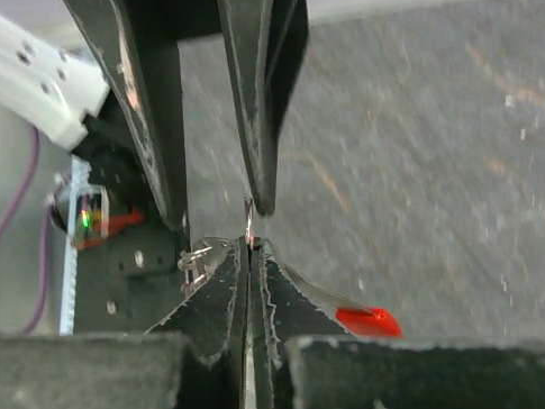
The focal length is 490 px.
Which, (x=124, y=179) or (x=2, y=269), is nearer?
(x=124, y=179)

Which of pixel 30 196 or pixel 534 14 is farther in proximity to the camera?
pixel 534 14

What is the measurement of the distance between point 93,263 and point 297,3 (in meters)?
0.393

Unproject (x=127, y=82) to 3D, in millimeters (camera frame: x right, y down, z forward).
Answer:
(-42, -35, 139)

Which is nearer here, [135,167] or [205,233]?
[135,167]

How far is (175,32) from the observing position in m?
0.185

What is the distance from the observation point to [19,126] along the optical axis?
0.586 metres

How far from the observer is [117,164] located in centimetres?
41.3

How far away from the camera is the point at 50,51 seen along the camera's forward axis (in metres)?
0.377

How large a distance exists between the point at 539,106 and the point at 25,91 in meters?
0.531

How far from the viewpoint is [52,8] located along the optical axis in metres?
0.666

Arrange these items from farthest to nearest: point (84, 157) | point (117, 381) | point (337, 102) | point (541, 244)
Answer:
1. point (337, 102)
2. point (541, 244)
3. point (84, 157)
4. point (117, 381)

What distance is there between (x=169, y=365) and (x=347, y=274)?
0.450 meters

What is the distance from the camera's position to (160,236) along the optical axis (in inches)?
19.32

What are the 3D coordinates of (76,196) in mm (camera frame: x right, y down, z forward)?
(-217, -9, 529)

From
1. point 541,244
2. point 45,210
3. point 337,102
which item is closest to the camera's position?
point 541,244

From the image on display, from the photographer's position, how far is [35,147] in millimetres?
568

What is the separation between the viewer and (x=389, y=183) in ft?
1.702

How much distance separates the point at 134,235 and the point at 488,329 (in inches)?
13.65

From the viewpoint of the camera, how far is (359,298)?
0.461 meters

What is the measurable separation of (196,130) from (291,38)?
0.407 meters

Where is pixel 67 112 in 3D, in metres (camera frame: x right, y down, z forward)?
(-0.162, -0.072, 0.376)

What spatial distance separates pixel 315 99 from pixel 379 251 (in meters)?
0.205
